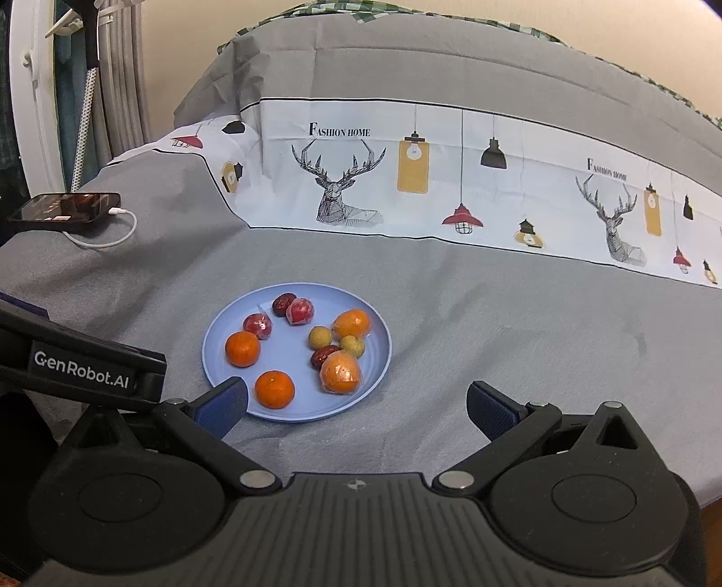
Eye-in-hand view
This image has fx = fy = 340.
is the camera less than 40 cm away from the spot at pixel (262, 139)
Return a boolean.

false

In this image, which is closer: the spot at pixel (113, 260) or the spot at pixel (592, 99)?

The spot at pixel (113, 260).

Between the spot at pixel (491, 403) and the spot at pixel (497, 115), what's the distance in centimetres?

I get 70.5 cm.

